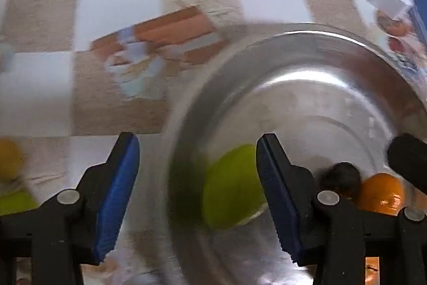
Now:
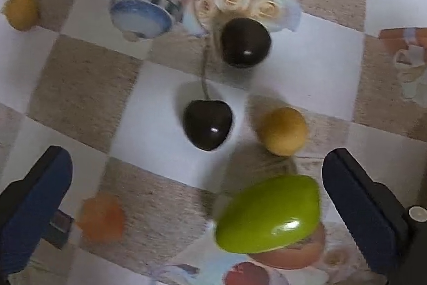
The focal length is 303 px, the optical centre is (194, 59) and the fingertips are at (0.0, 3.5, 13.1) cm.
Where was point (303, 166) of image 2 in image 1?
[35, 186]
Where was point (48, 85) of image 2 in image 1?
out of view
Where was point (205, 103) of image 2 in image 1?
out of view
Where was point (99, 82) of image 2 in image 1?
out of view
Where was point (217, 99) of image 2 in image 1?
out of view
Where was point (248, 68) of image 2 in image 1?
out of view
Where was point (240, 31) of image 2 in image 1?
out of view
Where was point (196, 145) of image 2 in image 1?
out of view
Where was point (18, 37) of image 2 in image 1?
out of view
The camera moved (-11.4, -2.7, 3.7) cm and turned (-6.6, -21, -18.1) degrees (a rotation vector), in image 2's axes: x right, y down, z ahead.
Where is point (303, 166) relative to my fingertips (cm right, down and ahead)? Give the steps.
In image 1: (35, 186)
Lens distortion: too large to triangulate
Estimated depth ≈ 15.7 cm
Right of the camera ≈ 6.2 cm
Down from the camera ≈ 6.1 cm
Offset = (right, down, depth) − fingertips = (6.2, 6.1, 15.7) − (0.0, 3.5, 13.1) = (6.2, 2.6, 2.6) cm
Would the fingertips close on that exact spot? no
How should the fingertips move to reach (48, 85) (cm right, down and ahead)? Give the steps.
In image 1: out of view, so can't triangulate
Estimated depth ≈ 18.1 cm
Right of the camera ≈ -9.6 cm
Down from the camera ≈ 1.7 cm
Offset = (right, down, depth) − fingertips = (-9.6, 1.7, 18.1) − (0.0, 3.5, 13.1) = (-9.6, -1.8, 5.0) cm
Would the fingertips close on that exact spot? no
